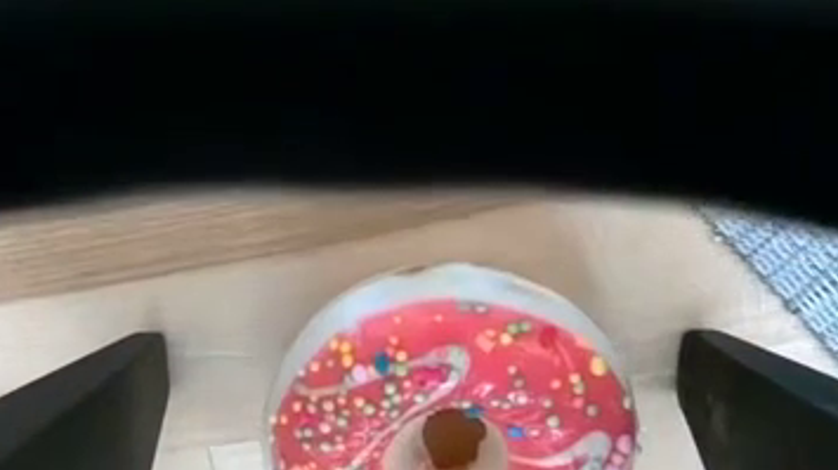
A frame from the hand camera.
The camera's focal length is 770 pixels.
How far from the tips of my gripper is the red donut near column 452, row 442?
That's about 1.1 centimeters.
